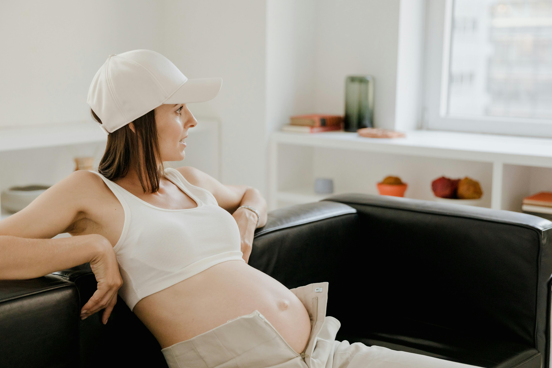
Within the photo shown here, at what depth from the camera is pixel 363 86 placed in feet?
10.5

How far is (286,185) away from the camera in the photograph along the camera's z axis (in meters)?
3.33

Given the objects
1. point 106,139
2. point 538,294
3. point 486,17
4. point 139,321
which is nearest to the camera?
point 139,321

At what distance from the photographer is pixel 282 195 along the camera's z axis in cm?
325

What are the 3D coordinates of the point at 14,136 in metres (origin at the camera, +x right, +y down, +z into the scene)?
(-1.08, -0.19, 2.47)

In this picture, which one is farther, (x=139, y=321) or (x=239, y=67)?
(x=239, y=67)

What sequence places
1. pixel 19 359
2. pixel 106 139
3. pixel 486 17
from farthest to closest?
pixel 486 17
pixel 106 139
pixel 19 359

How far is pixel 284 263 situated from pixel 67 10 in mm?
2007

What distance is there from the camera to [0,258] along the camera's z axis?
3.86ft

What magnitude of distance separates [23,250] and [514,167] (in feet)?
7.00

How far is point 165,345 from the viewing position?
1313mm

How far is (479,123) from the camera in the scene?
319 cm

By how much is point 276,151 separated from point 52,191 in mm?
2017

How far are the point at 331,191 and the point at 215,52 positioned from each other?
39.5 inches

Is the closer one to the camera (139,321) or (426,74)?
(139,321)

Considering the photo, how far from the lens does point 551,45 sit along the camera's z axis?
2.98m

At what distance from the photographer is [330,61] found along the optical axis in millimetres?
3420

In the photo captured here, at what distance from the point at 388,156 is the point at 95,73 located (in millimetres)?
1644

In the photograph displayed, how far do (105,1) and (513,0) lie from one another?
209cm

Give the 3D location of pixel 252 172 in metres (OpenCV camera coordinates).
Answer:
(-0.13, -0.06, 3.30)

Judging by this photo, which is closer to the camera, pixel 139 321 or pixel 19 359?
pixel 19 359

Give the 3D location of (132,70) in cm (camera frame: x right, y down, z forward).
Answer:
(-32, -25, 135)

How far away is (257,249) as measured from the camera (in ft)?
5.36
